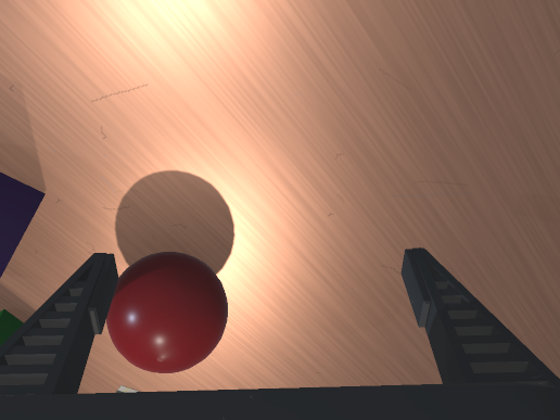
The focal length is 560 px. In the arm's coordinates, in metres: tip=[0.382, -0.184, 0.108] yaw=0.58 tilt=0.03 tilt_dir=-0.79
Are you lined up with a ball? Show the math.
Ball: at (167, 313)
Spot straight below the gripper: (258, 135)
Error right in the image: about -0.030 m
Error up in the image: about -0.045 m
Image right, in the arm's axes = (cos(yaw), sin(yaw)) = (cos(0.58), sin(0.58)) = (0.836, 0.548)
Image up, in the arm's axes = (-sin(yaw), cos(yaw)) = (-0.548, 0.836)
Move = error right * image right + error up * image up = -0.030 * (0.836, 0.548) + (-0.045) * (-0.548, 0.836) = (0.000, -0.054) m
Goal = tip + move = (0.382, -0.184) + (0.000, -0.054) = (0.382, -0.238) m
Distance to move = sqrt(0.000^2 + (-0.054)^2) = 0.054 m
Lined up (within 0.02 m)? 0.054 >= 0.02, so no
